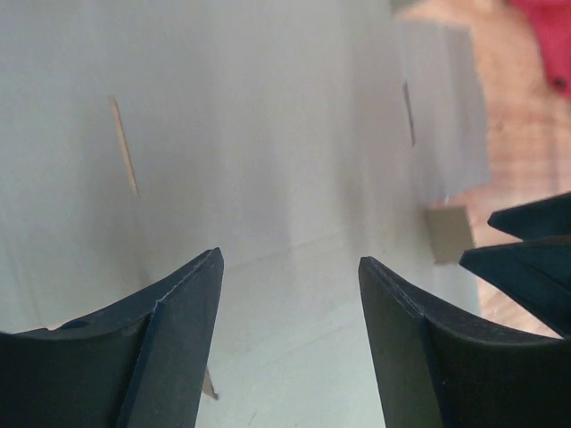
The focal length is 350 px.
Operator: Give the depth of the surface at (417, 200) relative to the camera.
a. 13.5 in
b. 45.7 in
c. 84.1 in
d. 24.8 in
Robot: a
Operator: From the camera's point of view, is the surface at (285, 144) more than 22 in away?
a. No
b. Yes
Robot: a
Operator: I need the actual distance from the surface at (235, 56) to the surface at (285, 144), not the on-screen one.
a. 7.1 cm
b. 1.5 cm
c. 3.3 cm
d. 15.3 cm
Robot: a
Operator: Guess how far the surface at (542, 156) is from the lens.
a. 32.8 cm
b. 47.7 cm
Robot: b
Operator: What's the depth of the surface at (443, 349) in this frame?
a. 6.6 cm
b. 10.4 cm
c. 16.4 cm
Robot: a
